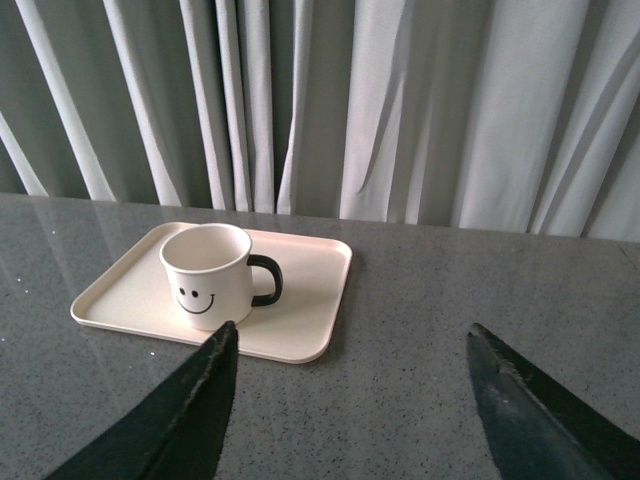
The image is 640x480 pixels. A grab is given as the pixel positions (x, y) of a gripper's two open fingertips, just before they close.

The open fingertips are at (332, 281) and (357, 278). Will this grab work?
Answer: Yes

